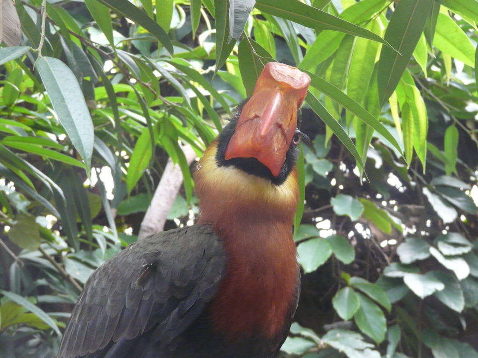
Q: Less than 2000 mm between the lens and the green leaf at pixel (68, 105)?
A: Yes.
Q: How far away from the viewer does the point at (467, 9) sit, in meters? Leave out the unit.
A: 1.067
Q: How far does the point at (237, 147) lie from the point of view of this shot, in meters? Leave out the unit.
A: 1.232
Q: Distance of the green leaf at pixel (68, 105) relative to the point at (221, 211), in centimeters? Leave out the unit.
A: 40.7
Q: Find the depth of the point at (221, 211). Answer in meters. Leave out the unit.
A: 1.277
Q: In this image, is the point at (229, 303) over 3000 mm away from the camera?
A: No.
